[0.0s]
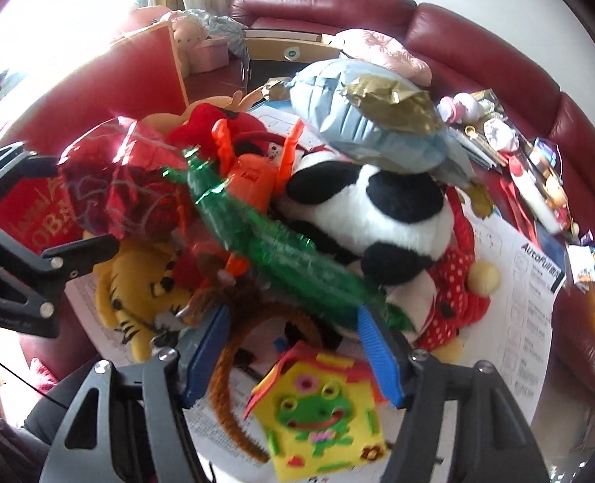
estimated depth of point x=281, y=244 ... 12 cm
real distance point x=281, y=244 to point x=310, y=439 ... 13 cm
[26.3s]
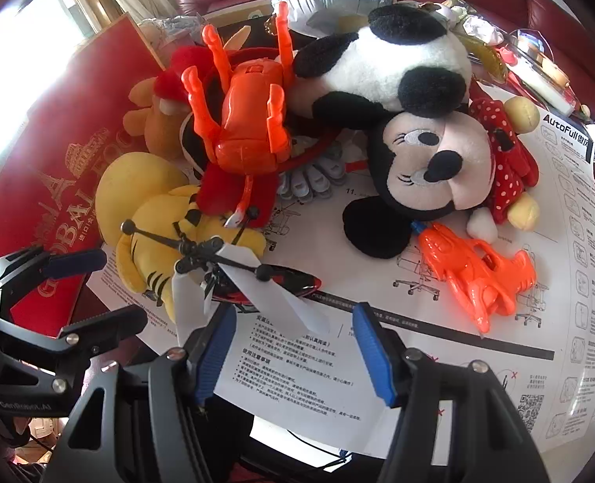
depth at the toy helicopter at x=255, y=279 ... 12 cm
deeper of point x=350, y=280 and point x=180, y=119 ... Point x=180, y=119
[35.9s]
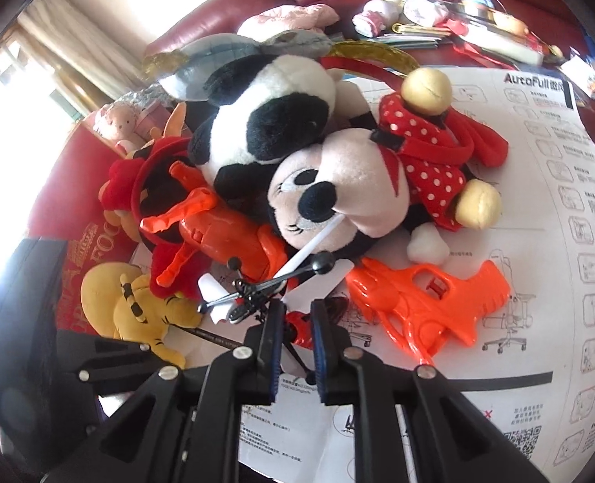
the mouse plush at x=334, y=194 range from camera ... 13 cm
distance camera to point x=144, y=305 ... 20 cm
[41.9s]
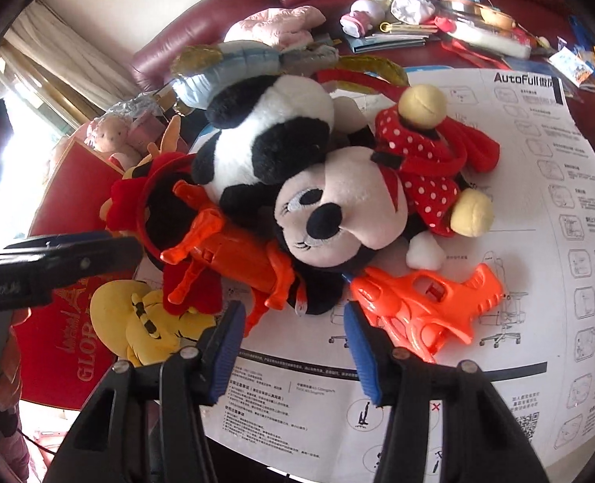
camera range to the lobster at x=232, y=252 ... 19 cm
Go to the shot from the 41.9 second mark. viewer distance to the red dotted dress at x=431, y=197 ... 15 cm
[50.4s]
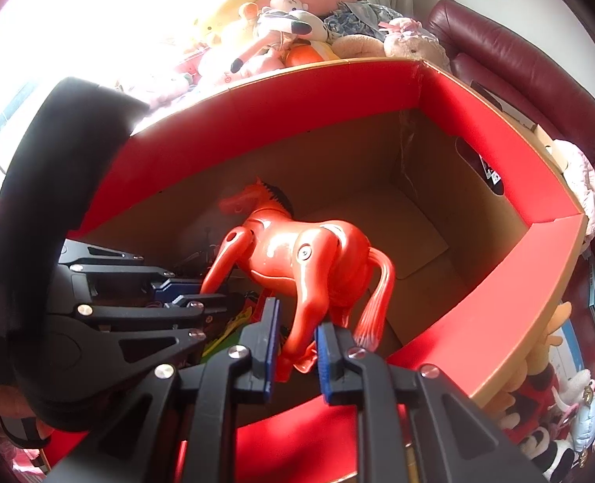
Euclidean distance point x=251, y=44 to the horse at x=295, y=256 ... 52 cm
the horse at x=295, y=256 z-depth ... 11 cm
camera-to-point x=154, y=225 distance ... 25 cm
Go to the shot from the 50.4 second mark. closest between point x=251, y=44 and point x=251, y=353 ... Point x=251, y=353
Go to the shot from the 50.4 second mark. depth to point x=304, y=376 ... 27 cm
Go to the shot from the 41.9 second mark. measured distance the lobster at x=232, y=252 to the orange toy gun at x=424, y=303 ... 15 cm
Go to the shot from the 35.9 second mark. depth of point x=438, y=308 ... 13 cm
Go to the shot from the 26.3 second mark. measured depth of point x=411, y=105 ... 12 cm
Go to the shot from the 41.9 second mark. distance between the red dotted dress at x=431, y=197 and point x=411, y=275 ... 6 cm
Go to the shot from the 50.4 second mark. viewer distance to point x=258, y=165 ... 25 cm
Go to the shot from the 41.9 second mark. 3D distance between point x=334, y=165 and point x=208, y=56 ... 11 cm
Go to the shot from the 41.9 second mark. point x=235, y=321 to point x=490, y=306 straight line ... 17 cm
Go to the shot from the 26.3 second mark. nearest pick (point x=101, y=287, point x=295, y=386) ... Point x=295, y=386
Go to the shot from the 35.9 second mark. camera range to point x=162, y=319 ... 21 cm
